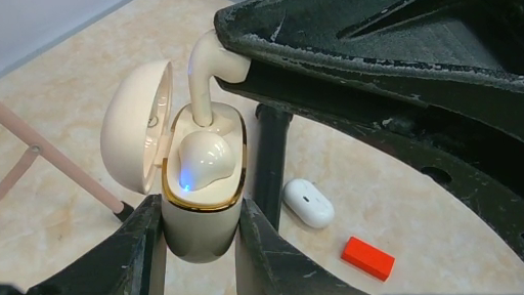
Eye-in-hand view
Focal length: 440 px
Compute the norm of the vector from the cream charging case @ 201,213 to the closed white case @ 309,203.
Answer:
41.0 centimeters.
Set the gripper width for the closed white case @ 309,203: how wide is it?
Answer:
3.9 centimeters.
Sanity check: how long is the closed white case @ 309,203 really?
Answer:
6.5 centimeters.
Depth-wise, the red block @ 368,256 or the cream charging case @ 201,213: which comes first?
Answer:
The cream charging case.
